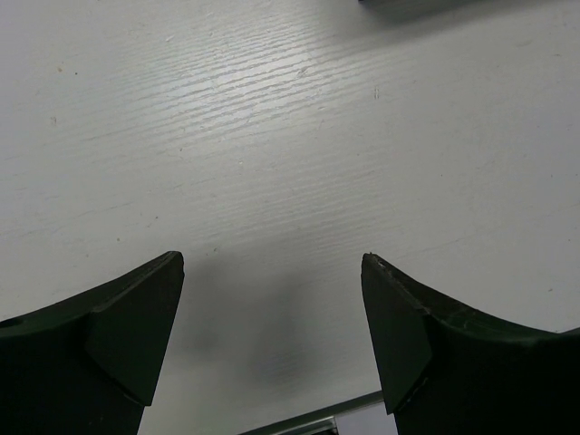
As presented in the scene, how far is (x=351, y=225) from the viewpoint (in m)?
0.24

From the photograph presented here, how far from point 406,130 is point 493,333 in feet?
0.61

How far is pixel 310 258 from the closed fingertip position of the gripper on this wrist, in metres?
0.09

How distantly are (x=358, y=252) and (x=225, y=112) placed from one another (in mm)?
125

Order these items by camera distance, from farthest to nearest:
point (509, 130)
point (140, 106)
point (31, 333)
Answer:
point (509, 130) → point (140, 106) → point (31, 333)

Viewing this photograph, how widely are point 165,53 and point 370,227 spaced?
0.552 feet

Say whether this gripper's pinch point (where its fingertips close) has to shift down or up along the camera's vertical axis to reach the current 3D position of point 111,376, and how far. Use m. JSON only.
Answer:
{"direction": "down", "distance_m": 0.023}

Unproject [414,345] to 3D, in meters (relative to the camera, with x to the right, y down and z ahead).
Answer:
(0.033, 0.031, 0.088)

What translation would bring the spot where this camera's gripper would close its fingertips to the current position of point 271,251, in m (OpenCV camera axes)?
(-0.002, 0.003, 0.085)

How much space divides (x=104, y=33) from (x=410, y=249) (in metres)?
0.23

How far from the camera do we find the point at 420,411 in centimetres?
8.5

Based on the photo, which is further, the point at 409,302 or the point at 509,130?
the point at 509,130

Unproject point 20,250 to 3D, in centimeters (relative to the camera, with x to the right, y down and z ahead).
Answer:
(-16.4, 1.8, 22.0)

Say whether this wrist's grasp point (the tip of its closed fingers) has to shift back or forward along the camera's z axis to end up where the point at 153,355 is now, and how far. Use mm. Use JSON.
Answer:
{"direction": "back", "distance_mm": 30}

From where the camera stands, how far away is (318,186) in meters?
0.23

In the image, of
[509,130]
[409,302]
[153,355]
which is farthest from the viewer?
[509,130]

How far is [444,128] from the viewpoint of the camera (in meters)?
0.23

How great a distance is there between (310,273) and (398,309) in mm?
140

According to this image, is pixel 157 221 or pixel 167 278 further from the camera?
pixel 157 221

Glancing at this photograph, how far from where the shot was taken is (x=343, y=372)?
0.831 feet

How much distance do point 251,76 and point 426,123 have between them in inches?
4.59

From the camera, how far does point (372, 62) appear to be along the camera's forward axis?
222 millimetres

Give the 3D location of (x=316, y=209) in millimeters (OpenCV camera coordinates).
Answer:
(22, -7, 233)

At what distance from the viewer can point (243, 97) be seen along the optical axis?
0.22 meters

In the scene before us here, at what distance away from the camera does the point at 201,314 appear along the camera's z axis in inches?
9.33

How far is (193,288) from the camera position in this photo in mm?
234

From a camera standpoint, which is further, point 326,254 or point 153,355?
point 326,254
